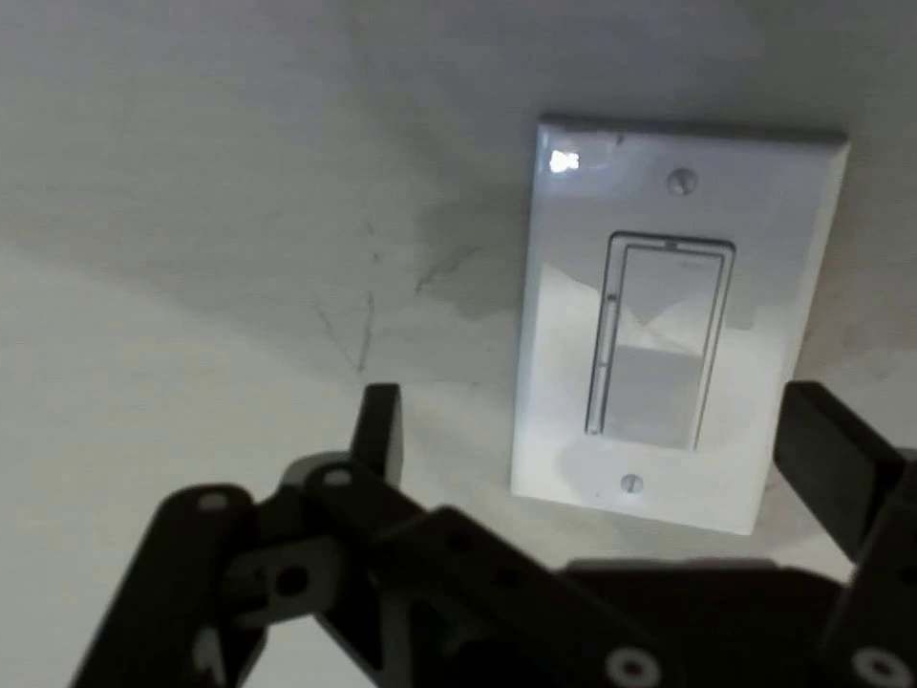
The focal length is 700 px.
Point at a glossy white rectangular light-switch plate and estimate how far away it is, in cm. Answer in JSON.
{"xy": [682, 216], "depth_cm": 18.9}
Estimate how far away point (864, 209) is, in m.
0.184
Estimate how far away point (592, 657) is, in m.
0.071
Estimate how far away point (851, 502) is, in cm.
13.3
